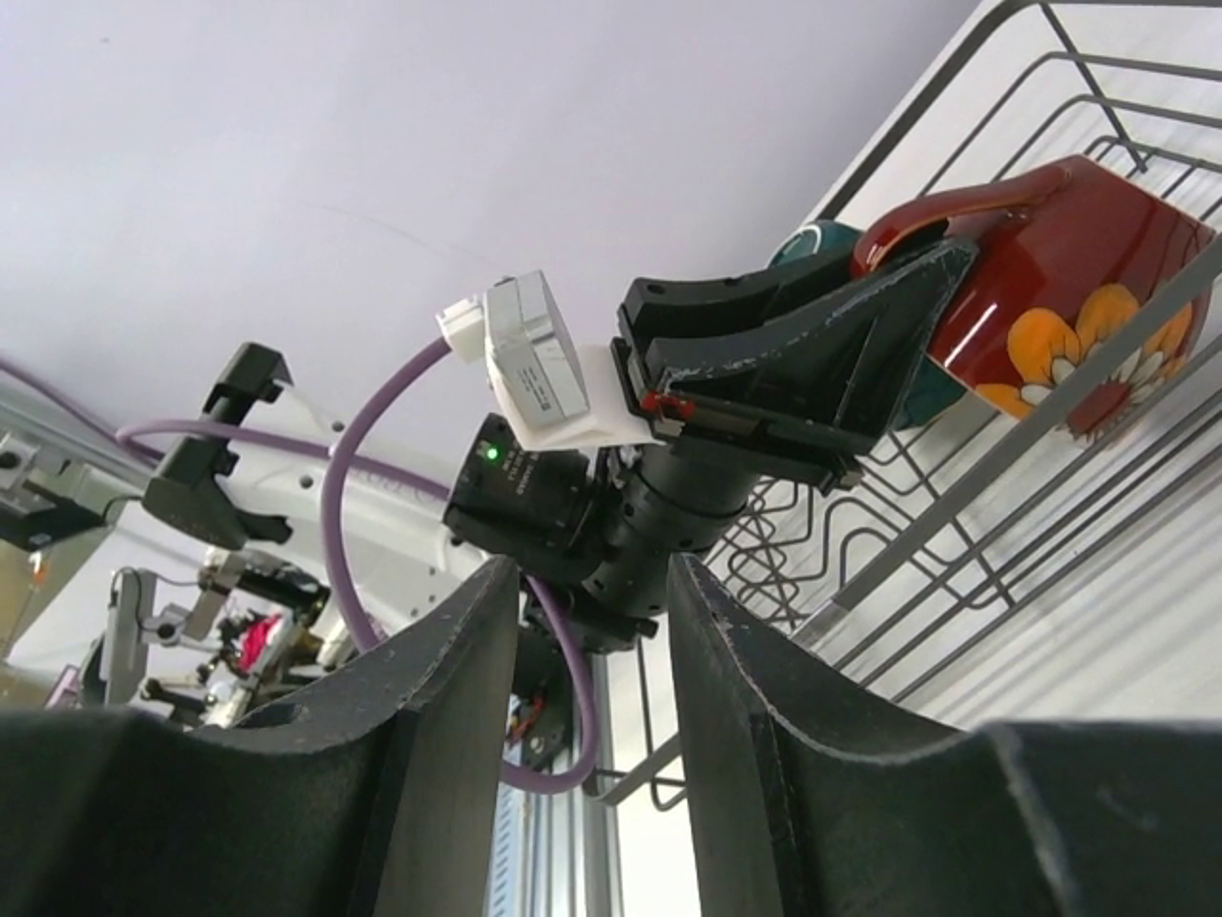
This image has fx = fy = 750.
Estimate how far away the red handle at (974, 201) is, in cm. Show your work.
True size ≈ 8.7 cm
Opposite edges: (853, 251), (1065, 164)
Apparent size = √((1065 - 853)² + (251 - 164)²) = 229 px
Depth = focal length × true size / apparent size = 750 × 8.7 / 229 = 28.5 cm
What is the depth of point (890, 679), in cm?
37.5
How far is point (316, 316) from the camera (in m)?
0.846
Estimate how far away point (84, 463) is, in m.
0.907
